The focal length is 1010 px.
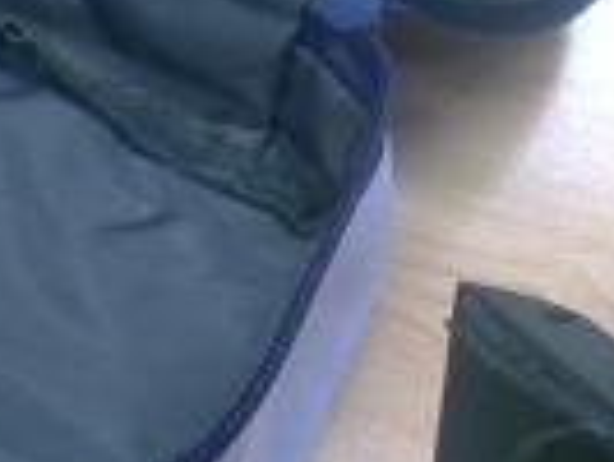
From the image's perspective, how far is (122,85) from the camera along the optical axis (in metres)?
0.215

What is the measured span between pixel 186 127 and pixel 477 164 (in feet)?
0.205

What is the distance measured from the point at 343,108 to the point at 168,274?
0.045m

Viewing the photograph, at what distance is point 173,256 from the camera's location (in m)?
0.193

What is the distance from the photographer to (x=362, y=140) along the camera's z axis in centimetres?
18.4

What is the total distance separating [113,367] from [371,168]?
0.056 m

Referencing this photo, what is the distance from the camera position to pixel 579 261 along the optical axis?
0.704 ft

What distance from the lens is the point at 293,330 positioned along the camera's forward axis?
14.3 centimetres

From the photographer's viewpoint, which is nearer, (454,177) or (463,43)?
(454,177)

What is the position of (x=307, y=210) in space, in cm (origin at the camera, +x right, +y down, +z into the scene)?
(-0.1, -0.4, 20.4)

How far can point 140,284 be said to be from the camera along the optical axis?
188mm

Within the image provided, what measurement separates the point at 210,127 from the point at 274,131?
0.013 m

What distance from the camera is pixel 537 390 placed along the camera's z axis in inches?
3.49

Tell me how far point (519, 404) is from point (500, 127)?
0.493ft

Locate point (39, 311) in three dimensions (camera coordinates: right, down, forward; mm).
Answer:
(-49, 15, 180)

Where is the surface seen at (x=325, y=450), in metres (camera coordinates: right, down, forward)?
(0.003, 0.039, 0.181)

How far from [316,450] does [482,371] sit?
3.53 inches

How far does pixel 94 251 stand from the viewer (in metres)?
0.191

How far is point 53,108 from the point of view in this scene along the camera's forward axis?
0.690 ft
